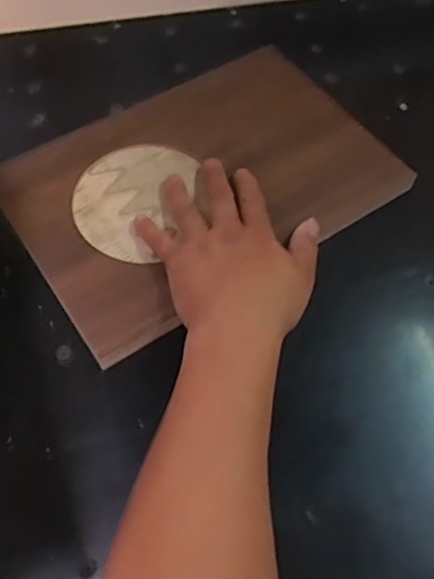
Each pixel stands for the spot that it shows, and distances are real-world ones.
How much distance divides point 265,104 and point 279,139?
3.5 centimetres

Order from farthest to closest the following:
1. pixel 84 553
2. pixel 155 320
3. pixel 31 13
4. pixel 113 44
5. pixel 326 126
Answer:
1. pixel 31 13
2. pixel 113 44
3. pixel 326 126
4. pixel 155 320
5. pixel 84 553

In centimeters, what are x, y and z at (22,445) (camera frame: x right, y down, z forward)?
(-12.8, 10.3, 39.4)

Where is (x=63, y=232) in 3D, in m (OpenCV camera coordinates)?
(-0.118, -0.044, 0.457)

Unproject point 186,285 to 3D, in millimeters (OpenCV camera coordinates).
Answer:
(-21, -3, 400)

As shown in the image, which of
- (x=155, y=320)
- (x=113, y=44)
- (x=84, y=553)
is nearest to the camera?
(x=84, y=553)

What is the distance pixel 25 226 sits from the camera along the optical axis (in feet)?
1.518

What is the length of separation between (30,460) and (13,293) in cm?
12.6

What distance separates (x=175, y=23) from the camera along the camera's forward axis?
0.576 meters

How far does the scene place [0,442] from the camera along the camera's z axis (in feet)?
1.295

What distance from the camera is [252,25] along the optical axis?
1.887 ft

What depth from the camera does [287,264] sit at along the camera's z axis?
41.5 cm

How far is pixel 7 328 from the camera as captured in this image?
0.431 meters

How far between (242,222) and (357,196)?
0.117 meters

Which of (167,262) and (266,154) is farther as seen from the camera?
(266,154)

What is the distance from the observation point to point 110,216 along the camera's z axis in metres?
0.465

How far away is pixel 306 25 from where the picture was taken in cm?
58.0

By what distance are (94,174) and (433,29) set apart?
15.03 inches

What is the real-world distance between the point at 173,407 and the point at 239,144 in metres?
0.261

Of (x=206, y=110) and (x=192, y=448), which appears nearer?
(x=192, y=448)

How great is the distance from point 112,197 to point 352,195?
19.7cm

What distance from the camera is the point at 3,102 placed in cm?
53.6

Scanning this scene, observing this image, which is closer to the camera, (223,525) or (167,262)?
(223,525)
